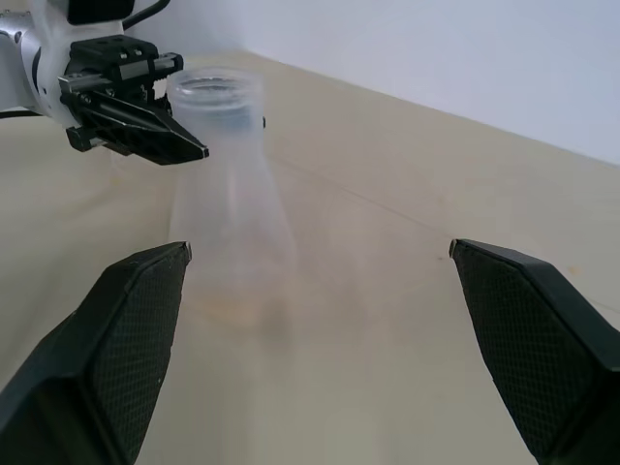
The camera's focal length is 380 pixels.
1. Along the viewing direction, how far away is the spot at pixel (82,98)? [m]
The spot at pixel (82,98) sits about 0.195 m away.
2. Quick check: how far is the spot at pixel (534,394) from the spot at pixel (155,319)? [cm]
Approximately 7.3 cm.
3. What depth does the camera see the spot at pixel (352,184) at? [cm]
The spot at pixel (352,184) sits about 39.7 cm away.
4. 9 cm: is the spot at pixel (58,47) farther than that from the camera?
Yes
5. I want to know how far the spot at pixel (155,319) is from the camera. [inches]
3.0 in from the camera.
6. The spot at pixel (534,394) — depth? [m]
Around 0.068 m.
